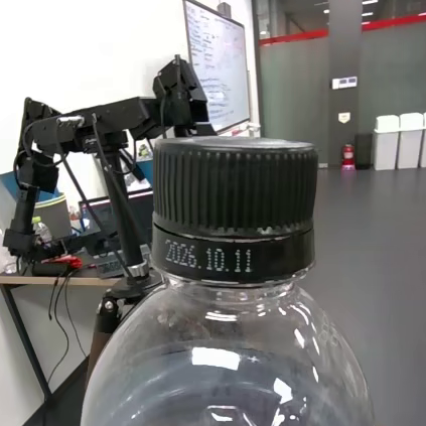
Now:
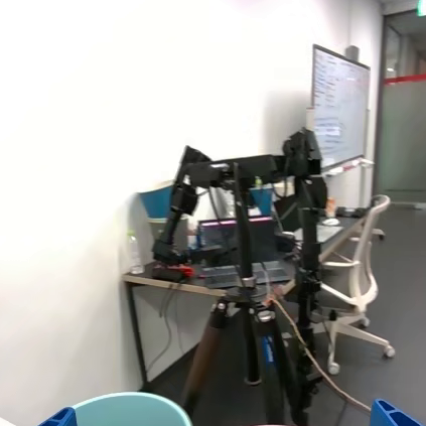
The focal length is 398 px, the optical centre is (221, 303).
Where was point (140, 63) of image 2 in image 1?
out of view
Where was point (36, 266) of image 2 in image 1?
out of view
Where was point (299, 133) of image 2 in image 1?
[172, 64]
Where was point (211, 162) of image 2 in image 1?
[61, 116]
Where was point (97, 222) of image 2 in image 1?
out of view
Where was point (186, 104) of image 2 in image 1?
[43, 63]
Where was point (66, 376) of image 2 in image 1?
out of view
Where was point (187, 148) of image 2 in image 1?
[28, 101]
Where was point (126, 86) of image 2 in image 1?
out of view
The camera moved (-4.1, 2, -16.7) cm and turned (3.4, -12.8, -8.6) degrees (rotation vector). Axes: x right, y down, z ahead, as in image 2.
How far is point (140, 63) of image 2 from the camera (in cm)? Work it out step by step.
Same point in image 1: out of view, so can't triangulate
Depth ≈ 176.0 cm
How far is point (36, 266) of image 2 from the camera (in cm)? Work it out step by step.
Same point in image 1: out of view, so can't triangulate
Depth ≈ 147.6 cm
